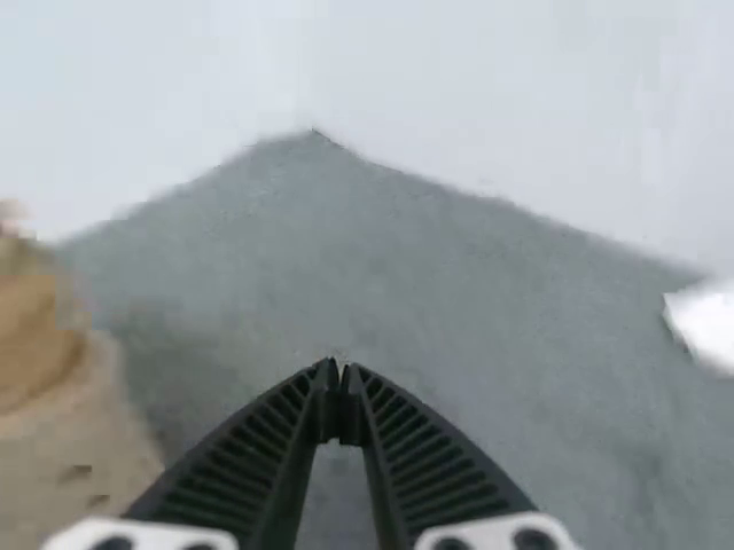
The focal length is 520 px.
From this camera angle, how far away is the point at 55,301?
0.148 metres

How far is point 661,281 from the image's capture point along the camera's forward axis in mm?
380

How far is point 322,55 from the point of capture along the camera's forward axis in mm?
524

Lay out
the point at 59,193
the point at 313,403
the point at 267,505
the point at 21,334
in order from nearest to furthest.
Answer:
1. the point at 267,505
2. the point at 313,403
3. the point at 21,334
4. the point at 59,193

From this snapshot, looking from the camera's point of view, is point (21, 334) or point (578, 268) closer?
point (21, 334)

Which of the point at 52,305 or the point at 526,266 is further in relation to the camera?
the point at 526,266

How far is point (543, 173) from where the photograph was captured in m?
0.435

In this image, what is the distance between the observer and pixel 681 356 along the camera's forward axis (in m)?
0.326

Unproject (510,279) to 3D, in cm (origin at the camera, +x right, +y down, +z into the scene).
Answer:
(10.1, 0.3, 39.2)

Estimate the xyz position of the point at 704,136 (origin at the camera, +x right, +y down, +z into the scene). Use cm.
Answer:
(21.7, -9.2, 34.4)

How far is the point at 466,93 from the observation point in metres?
0.442

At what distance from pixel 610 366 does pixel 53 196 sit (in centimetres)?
45.4

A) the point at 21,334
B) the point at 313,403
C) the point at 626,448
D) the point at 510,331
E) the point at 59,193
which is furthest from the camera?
the point at 59,193

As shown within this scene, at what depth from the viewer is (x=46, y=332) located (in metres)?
0.143

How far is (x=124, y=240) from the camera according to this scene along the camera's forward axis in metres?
0.463

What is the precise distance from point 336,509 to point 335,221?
0.261 meters

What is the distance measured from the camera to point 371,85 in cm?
50.5

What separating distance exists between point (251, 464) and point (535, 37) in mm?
383

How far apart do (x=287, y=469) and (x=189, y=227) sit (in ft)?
1.362

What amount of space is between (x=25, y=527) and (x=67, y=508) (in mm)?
12

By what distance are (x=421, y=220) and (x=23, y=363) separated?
354 millimetres

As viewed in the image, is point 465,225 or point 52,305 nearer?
point 52,305

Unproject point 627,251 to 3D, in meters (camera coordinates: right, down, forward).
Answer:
(0.197, -0.019, 0.409)
